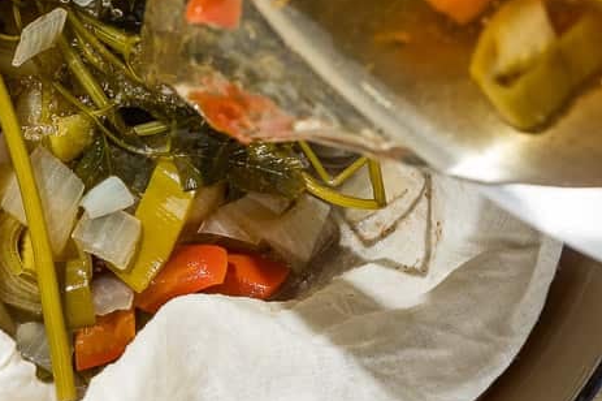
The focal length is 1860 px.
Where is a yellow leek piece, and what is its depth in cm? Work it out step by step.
Location: (157, 224)
Edges: (135, 290), (176, 165)
Span in the image = √((176 - 135)² + (290 - 165)²) = 132 px
Actual span ≈ 3.6 cm
Depth = focal length × actual span / span in the image = 1860 × 3.6 / 132 = 50.7 cm
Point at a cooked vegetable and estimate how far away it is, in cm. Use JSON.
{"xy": [541, 72], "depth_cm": 35.7}
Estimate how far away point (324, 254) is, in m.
0.544
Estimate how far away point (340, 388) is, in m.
0.477
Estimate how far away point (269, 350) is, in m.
0.484
